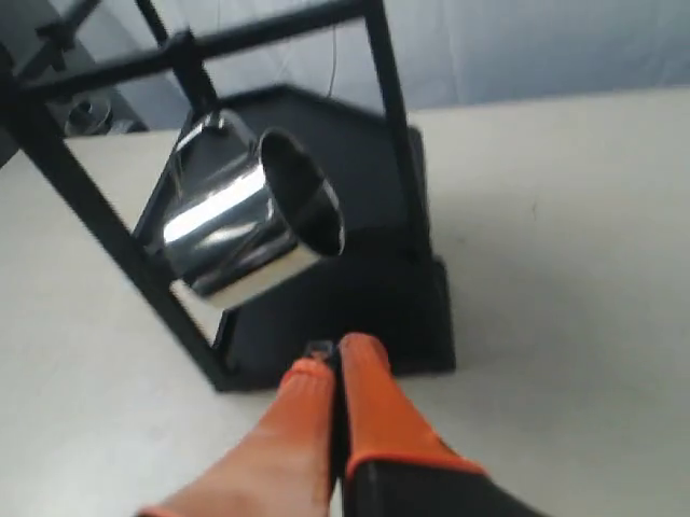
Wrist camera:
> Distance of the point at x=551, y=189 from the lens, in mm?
587 mm
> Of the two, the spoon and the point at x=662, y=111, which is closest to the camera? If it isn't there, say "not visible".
not visible
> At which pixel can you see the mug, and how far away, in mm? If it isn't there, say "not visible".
x=243, y=227, 328 mm
